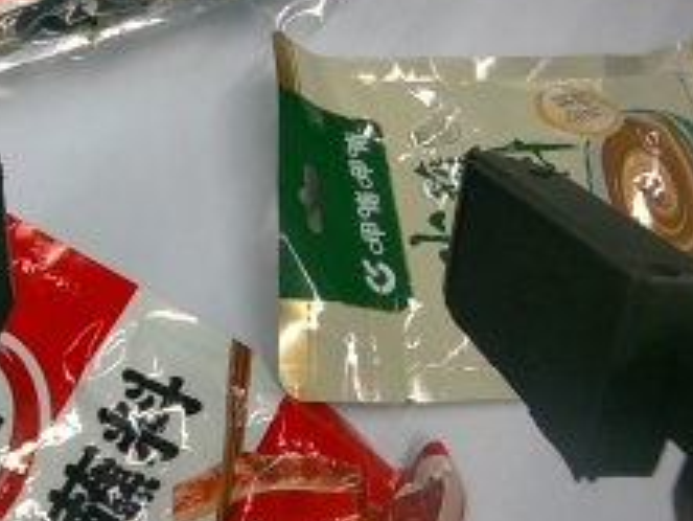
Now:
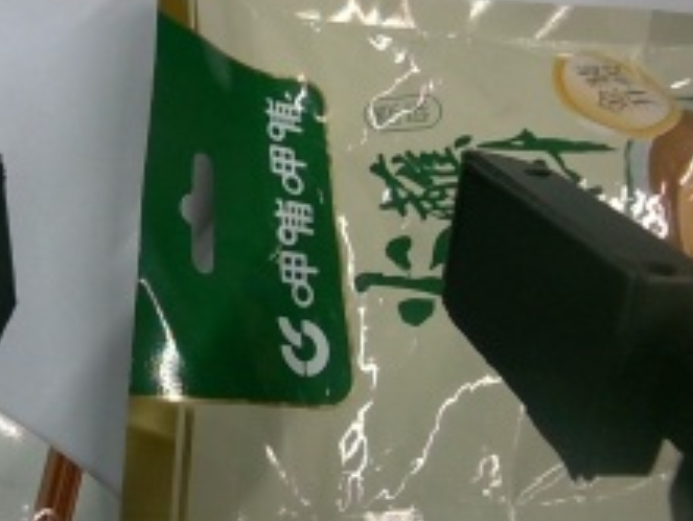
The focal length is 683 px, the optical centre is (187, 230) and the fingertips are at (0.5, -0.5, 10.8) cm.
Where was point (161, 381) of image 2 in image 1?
[299, 291]
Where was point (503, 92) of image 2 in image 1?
[501, 116]
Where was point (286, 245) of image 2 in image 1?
[363, 218]
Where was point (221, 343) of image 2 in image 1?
[330, 273]
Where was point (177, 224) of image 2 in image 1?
[298, 206]
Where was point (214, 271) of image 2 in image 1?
[323, 232]
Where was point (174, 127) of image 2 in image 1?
[290, 151]
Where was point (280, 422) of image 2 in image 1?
[368, 319]
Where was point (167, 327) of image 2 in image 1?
[300, 262]
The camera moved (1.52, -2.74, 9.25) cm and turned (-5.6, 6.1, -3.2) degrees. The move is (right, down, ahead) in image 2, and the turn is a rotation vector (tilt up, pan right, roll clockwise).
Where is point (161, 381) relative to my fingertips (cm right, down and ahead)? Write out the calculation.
Match in image 1: (299, 291)
Lens distortion: small
With the camera's turn undone = (299, 291) rotated by (5.6, -6.1, 3.2) degrees = (223, 228)
Parallax in y = 228 − 381 = -153 px
Pixels from centre = 228 − 230 = -2 px
Depth = (focal length × move down − pixels from centre × move ahead) / parallax = (683 × (-2.74) − (-2) × 9.25) / (-153) = (-1871.42 − (-18.5)) / (-153) = -1852.92 / (-153) = 12.1 cm
Right of the camera = (x − centre x) × depth / focal length = (161 − 187) × 12.1 / 683 = -0.5 cm
Down from the camera = (y − centre y) × depth / focal length = (381 − 230) × 12.1 / 683 = 2.7 cm
Offset = (right, down, depth) − fingertips = (-0.5, 2.7, 12.1) − (0.5, -0.5, 10.8) = (-1.0, 3.2, 1.3) cm
If I closed now, would that point be between the fingertips? no
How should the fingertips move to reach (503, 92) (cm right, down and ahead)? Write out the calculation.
Match in image 1: (501, 116)
Lens distortion: small
With the camera's turn undone = (501, 116) rotated by (5.6, -6.1, 3.2) degrees = (429, 68)
Parallax in x = 429 − 503 = -74 px
Pixels from centre = 429 − 187 = 242 px
Depth = (focal length × move right − pixels from centre × move ahead) / parallax = (683 × 1.52 − 242 × 9.25) / (-74) = (1038.16 − 2238.5) / (-74) = -1200.34 / (-74) = 16.2 cm
Right of the camera = (x − centre x) × depth / focal length = (503 − 187) × 16.2 / 683 = 7.5 cm
Down from the camera = (y − centre y) × depth / focal length = (92 − 230) × 16.2 / 683 = -3.3 cm
Offset = (right, down, depth) − fingertips = (7.5, -3.3, 16.2) − (0.5, -0.5, 10.8) = (7.0, -2.8, 5.4) cm
If I closed now, would that point be between the fingertips? no
